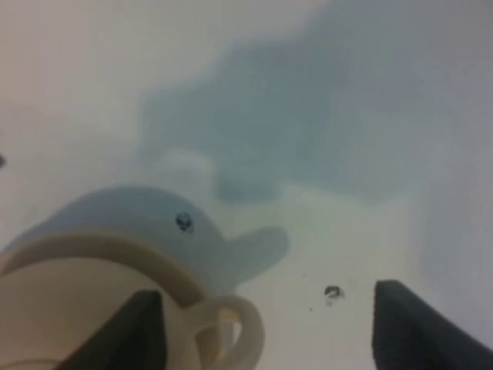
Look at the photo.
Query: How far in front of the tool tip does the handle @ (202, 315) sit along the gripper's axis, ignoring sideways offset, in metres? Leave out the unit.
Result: 0.047
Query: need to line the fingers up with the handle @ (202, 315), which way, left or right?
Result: left
